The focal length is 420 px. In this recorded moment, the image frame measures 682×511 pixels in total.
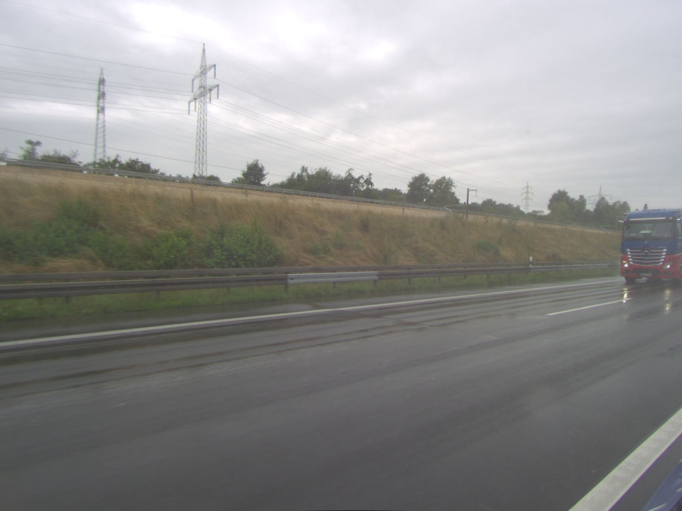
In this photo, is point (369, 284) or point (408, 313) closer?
point (408, 313)

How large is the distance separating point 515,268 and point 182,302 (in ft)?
57.8

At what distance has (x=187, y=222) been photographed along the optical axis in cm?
1727

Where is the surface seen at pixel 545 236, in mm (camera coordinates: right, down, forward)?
(18234, -1599, 37086)

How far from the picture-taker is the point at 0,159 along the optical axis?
55.0 meters

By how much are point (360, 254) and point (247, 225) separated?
6055 millimetres

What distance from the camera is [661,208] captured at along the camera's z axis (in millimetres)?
20870

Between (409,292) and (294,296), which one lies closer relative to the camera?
(294,296)

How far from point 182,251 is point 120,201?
178 inches

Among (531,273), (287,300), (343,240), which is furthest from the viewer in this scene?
(531,273)

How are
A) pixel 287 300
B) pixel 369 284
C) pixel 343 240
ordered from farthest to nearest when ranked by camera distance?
pixel 343 240
pixel 369 284
pixel 287 300

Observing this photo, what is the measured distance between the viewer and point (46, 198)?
1558 centimetres

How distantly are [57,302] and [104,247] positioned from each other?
12.9 ft

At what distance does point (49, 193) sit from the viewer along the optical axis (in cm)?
1601

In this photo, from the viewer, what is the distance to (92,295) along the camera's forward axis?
1065cm

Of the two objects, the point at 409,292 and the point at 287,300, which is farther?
the point at 409,292

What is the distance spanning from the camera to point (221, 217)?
18.9 meters

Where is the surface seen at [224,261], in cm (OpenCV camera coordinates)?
(-411, 20, 1515)

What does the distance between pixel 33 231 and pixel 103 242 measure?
1.83 metres

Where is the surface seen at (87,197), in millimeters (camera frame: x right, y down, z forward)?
(-9616, -2113, 16377)

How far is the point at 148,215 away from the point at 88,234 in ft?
10.7

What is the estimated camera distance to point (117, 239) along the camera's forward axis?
1417cm

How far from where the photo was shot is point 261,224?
1917 centimetres
